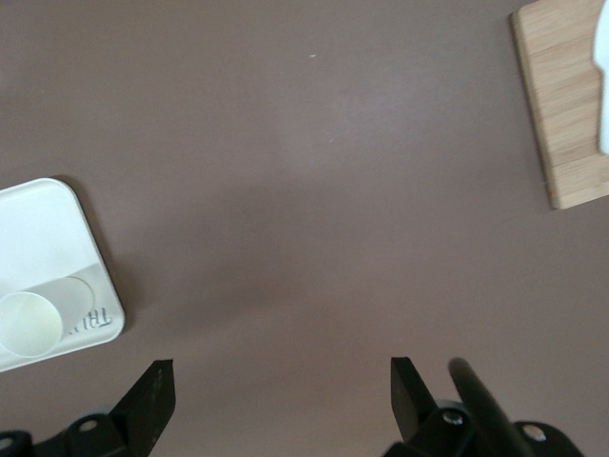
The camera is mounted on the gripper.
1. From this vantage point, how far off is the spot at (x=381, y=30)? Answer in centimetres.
Roughly 42.2 cm
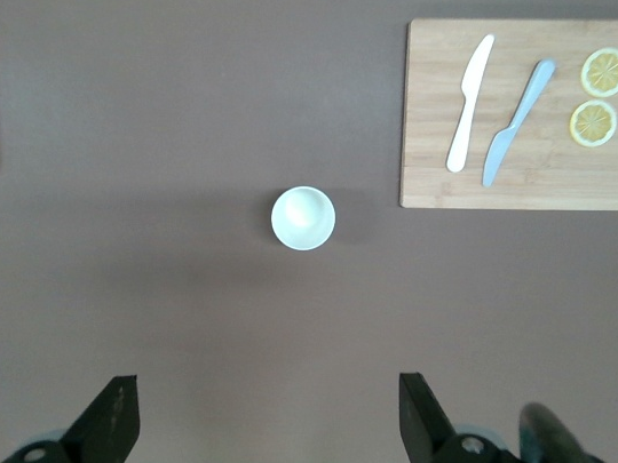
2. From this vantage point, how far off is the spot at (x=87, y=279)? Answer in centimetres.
Roughly 62.9 cm
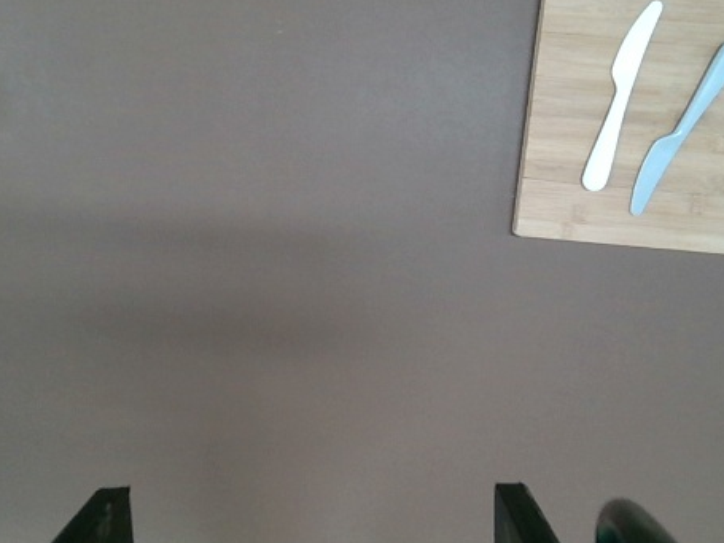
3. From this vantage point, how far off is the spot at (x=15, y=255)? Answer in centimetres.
Roughly 62.2 cm
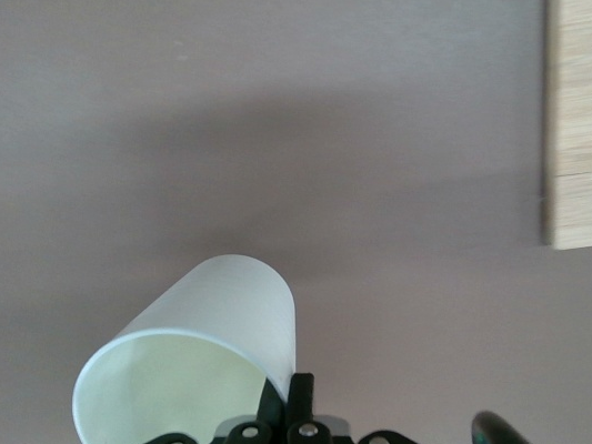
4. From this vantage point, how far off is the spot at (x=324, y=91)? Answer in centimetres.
Roughly 29.5 cm
